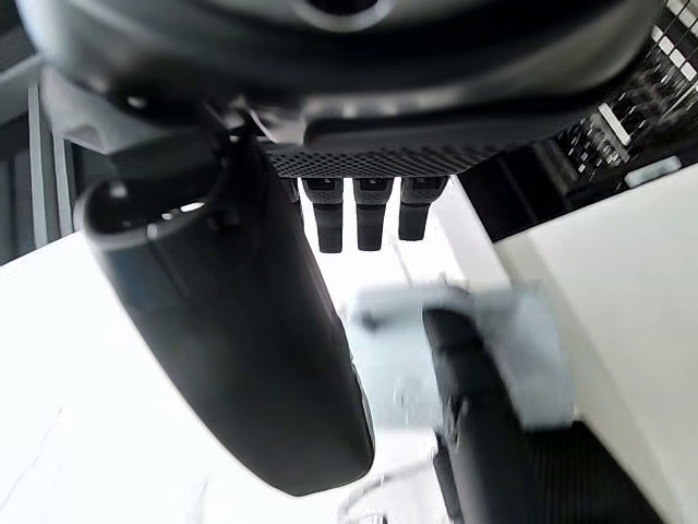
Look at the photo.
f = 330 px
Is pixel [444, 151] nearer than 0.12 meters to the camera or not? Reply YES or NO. YES
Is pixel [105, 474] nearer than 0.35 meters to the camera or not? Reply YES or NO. NO
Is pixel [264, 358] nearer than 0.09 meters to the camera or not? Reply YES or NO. YES
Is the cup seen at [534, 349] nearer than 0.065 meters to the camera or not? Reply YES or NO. NO
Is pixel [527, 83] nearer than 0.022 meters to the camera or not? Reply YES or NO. NO
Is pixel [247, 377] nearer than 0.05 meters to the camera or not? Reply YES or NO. NO
